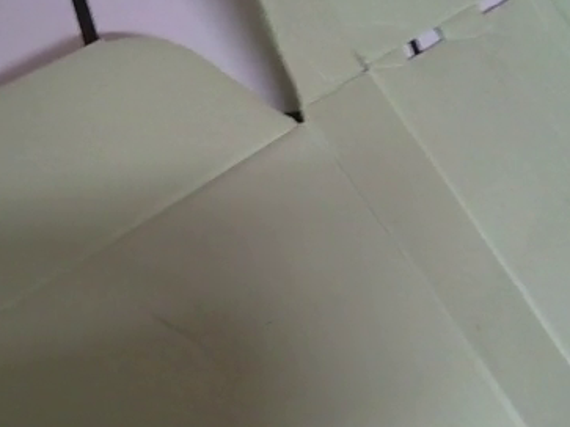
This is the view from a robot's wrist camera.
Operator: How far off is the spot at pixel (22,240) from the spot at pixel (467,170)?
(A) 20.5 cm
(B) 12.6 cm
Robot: B
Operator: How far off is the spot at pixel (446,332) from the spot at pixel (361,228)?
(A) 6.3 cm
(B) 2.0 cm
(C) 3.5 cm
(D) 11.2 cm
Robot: C
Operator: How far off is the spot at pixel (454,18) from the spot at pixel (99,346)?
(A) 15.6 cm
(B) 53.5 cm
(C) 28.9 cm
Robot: A
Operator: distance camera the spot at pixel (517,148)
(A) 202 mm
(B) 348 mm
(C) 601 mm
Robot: A
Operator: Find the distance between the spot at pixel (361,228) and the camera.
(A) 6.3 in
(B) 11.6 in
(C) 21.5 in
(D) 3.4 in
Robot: A
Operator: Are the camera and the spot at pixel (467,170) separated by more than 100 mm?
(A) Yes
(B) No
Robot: A
